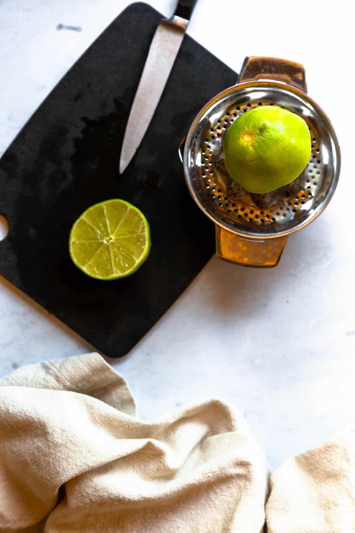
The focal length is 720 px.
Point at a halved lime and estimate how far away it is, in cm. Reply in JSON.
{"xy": [109, 240], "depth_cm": 48.7}
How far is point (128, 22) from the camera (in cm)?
50.5
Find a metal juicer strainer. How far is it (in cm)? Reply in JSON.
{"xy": [245, 209], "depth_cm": 48.5}
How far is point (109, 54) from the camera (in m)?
0.506
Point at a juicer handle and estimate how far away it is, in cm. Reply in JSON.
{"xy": [248, 249], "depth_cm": 48.5}
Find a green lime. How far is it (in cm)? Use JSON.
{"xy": [266, 148], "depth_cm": 42.3}
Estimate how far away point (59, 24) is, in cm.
50.8
